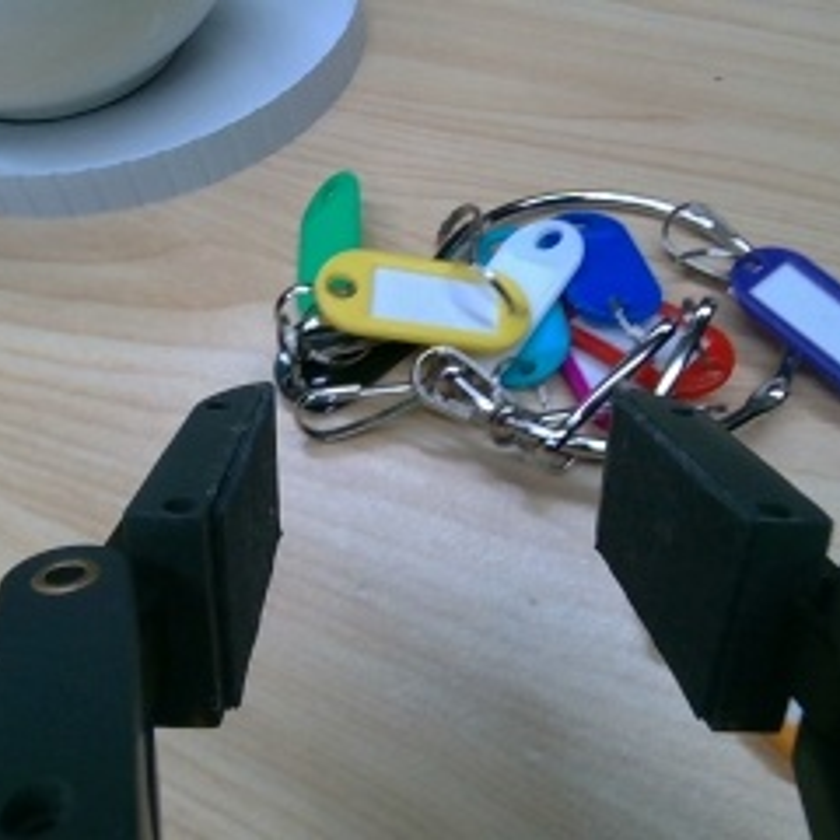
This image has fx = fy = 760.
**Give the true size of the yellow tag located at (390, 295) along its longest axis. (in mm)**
48

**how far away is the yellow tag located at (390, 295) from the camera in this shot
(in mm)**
166

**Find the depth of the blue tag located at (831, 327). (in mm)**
165

